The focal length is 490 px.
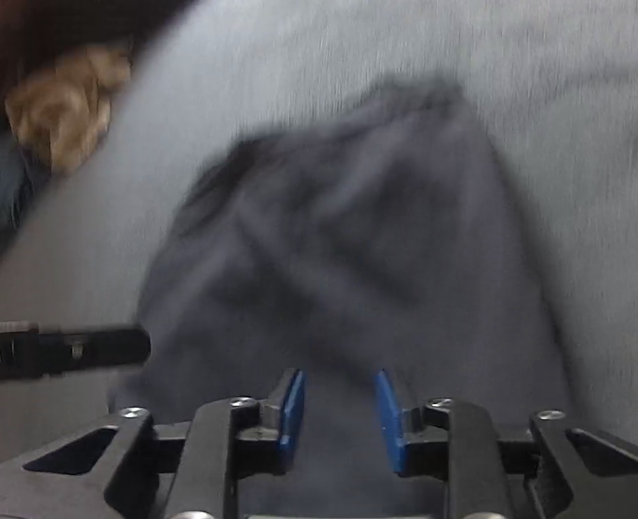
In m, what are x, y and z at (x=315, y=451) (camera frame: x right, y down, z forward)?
(-0.002, 0.090, 0.220)

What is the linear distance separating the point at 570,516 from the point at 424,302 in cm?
17.2

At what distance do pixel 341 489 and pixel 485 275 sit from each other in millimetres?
118

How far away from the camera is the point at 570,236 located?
241mm

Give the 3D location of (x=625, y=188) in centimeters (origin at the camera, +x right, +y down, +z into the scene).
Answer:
(17.1, -4.2, 23.9)

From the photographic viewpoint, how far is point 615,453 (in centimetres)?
7.1

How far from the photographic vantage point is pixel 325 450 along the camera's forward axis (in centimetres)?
21.8

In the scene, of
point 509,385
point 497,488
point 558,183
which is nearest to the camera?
point 497,488

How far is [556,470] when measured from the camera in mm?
67

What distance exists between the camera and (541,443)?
0.078m

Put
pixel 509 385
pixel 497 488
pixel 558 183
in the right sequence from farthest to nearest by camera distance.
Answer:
pixel 558 183 > pixel 509 385 > pixel 497 488

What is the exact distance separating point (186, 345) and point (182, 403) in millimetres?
34

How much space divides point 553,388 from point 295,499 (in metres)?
0.129

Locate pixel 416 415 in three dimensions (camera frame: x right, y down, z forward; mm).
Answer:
(20, 32, 98)

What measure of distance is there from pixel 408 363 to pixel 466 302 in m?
0.038

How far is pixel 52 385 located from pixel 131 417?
36.6 centimetres

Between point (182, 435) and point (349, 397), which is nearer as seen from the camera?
point (182, 435)

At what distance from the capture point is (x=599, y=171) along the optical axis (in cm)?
25.3

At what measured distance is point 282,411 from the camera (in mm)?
101

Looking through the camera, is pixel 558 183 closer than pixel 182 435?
No

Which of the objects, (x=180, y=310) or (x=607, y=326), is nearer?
(x=607, y=326)

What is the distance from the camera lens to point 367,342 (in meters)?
0.229

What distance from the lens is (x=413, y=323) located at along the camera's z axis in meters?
0.222
